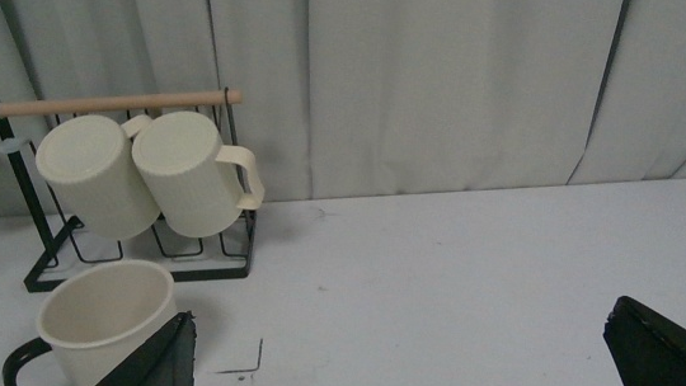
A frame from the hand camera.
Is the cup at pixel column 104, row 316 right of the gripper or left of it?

left

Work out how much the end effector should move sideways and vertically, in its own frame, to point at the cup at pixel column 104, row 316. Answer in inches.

left 7.9 / down 8.5

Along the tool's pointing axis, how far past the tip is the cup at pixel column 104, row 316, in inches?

9.1

